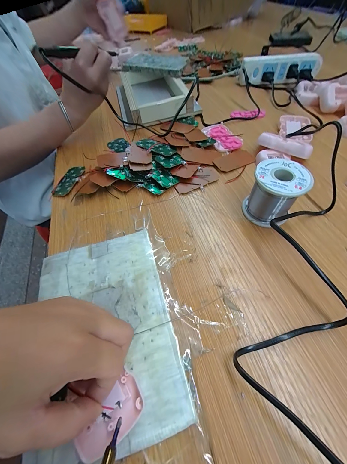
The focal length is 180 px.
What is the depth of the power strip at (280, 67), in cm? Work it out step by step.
Edge pixels: (240, 72), (321, 66)
Real size ~ 21.1 cm
Apparent size = sqrt((321 - 240)**2 + (72 - 66)**2) = 81 px
Distance = focal length * real size / apparent size = 180 * 21.1 / 81 = 46.9 cm
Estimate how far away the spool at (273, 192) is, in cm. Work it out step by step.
Edge pixels: (247, 219), (301, 164)
Real size ~ 10.0 cm
Apparent size = sqrt((301 - 247)**2 + (219 - 164)**2) = 77 px
Distance = focal length * real size / apparent size = 180 * 10.0 / 77 = 23.4 cm
